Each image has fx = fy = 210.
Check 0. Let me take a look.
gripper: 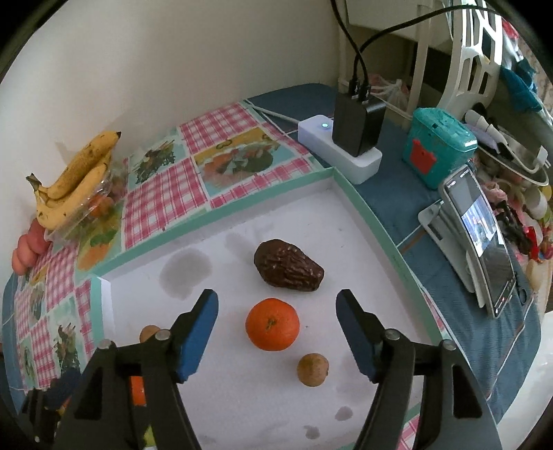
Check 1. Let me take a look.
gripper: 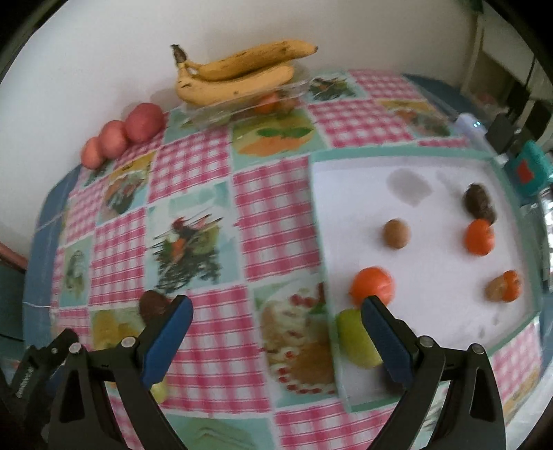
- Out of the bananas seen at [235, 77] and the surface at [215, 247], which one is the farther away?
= bananas seen at [235, 77]
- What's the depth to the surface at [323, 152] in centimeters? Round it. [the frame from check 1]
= 19
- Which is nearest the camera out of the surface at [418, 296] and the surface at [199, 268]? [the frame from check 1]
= surface at [418, 296]
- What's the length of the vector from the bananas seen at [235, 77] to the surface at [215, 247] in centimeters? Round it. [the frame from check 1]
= 24
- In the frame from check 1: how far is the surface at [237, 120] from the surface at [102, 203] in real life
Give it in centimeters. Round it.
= 26
